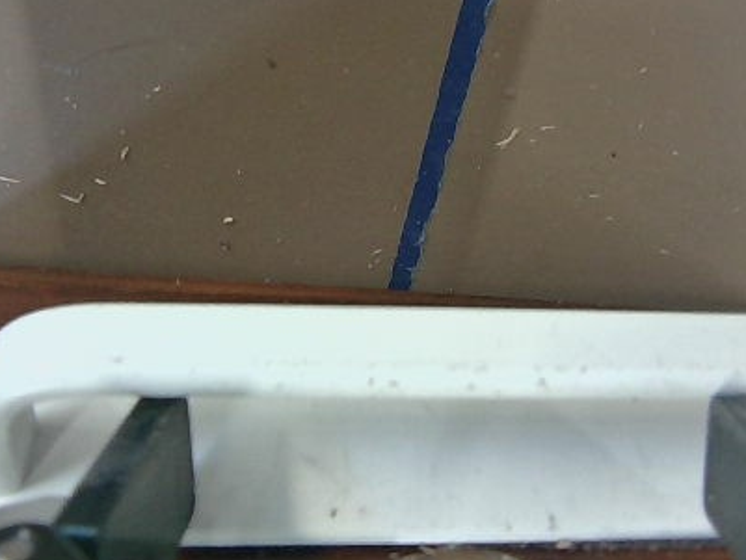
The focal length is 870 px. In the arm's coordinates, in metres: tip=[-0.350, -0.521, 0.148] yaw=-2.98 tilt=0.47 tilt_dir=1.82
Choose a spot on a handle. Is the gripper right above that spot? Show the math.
Handle: at (460, 361)
Spot straight below the gripper: (402, 16)
Gap right in the image ≈ 0.002 m
Gap up in the image ≈ 0.022 m, ignoring height (the point only appears below the landing spot because of the viewpoint)
Image right, in the arm's axes = (cos(yaw), sin(yaw)) = (cos(-2.98), sin(-2.98)) = (-0.987, -0.161)
Image up, in the arm's axes = (-sin(yaw), cos(yaw)) = (0.161, -0.987)
Move = gap right * image right + gap up * image up = 0.002 * (-0.987, -0.161) + 0.022 * (0.161, -0.987) = (0.002, -0.022) m
Target = tip + move = (-0.350, -0.521) + (0.002, -0.022) = (-0.348, -0.543) m
Distance to move = sqrt(0.002^2 + (-0.022)^2) = 0.022 m
Lined up (within 0.02 m)? 0.022 >= 0.02, so no
